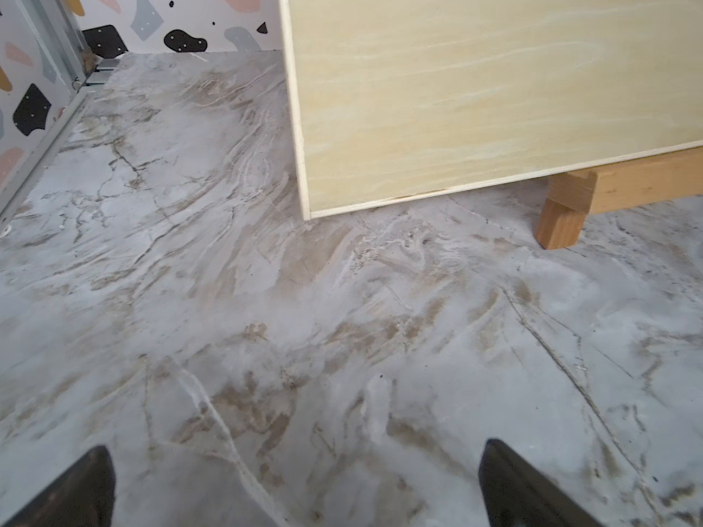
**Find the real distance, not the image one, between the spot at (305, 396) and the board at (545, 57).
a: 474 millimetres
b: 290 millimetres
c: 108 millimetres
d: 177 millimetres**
d

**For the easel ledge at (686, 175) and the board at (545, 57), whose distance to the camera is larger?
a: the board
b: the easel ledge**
b

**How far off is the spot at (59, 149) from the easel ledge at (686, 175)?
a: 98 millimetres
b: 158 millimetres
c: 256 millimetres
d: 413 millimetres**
d

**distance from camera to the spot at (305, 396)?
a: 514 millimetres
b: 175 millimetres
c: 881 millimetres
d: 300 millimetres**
b

